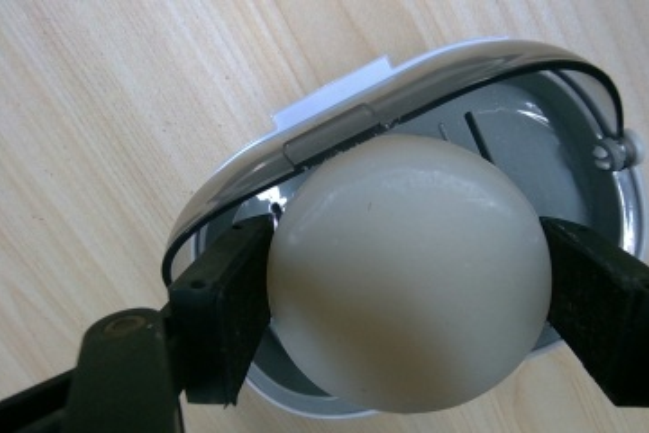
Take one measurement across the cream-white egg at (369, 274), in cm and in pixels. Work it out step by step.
Physical size ≈ 5.8 cm
Endpoints: (269, 274), (550, 274)
Size in pixels = 550 − 269 = 281 px
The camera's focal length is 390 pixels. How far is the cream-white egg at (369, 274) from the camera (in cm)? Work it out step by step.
Depth = focal length × physical size ÷ size in pixels = 390 × 5.8 ÷ 281 = 8.0 cm
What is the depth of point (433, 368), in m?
0.080
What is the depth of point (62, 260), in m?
0.167
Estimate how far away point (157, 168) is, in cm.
15.4
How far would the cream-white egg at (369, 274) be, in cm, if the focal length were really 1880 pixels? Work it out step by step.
Depth = focal length × physical size ÷ size in pixels = 1880 × 5.8 ÷ 281 = 38.8 cm
